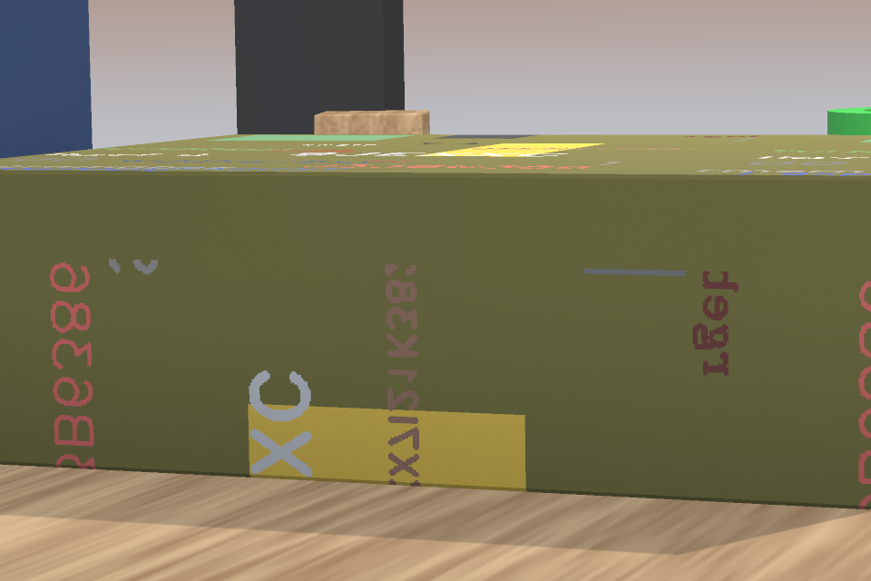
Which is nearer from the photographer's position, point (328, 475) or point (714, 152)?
point (328, 475)

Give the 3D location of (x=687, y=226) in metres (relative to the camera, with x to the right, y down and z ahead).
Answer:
(0.045, -0.011, 0.473)

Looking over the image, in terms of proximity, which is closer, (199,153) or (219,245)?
(219,245)

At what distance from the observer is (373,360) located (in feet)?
1.63

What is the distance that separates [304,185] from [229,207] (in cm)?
1.6

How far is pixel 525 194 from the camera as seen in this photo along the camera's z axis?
0.48 metres

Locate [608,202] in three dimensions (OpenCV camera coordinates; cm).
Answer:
(3.1, -1.6, 47.8)

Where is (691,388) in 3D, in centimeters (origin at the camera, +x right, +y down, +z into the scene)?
(4.6, 1.7, 47.6)

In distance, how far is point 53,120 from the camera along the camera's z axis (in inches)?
64.45

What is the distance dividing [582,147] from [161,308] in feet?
0.38

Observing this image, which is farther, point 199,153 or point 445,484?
point 199,153

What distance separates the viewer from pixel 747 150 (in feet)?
1.83

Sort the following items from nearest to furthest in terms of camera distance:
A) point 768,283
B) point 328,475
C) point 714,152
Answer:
point 768,283 < point 328,475 < point 714,152

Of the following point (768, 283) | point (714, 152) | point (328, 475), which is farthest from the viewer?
point (714, 152)

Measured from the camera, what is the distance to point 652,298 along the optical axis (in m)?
0.48

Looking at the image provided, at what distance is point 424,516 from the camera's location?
46.8cm

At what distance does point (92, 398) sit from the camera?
1.706ft

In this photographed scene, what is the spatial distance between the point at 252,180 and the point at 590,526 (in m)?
0.10

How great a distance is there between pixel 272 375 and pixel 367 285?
27 millimetres

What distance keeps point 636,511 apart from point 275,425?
77 mm

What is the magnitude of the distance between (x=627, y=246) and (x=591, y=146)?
0.11 meters

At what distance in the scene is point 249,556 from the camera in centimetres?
43.5

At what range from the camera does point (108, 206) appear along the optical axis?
0.52 meters
